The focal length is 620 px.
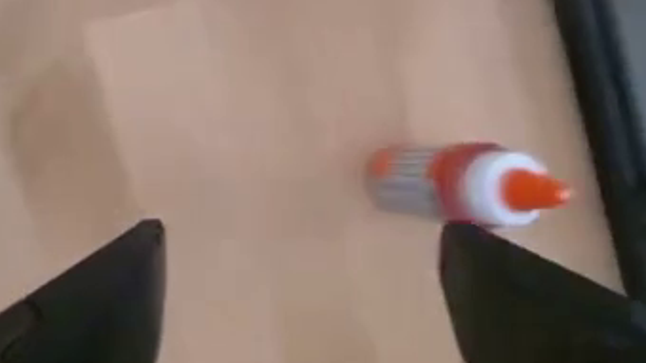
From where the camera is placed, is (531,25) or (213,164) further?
(531,25)

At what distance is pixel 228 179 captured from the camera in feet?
0.989

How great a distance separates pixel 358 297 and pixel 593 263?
0.459ft

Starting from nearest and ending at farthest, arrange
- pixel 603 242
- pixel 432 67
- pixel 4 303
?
pixel 4 303
pixel 432 67
pixel 603 242

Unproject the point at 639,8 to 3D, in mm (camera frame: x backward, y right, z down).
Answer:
(-1355, 642, -358)

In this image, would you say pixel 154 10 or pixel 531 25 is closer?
pixel 154 10

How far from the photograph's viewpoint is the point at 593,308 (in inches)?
3.00

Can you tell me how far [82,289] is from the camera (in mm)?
74

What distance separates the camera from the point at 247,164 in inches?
11.99

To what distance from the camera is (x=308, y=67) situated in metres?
0.314

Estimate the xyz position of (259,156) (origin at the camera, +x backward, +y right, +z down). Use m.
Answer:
(-0.306, -0.033, -0.012)

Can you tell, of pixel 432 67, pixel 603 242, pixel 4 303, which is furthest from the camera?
pixel 603 242

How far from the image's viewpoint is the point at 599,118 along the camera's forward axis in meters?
0.358

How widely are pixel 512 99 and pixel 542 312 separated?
11.48 inches

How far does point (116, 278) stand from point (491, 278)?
0.164ft

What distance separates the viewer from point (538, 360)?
0.078 meters

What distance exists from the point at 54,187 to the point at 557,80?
0.898ft

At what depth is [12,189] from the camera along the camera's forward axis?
268 mm

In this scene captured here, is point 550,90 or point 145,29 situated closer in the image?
point 145,29

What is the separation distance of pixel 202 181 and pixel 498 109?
16.6 centimetres

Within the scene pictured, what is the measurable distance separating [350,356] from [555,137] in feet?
0.540

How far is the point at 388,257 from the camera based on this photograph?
0.331 meters

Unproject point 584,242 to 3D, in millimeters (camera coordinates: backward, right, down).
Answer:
(-368, 143, 33)
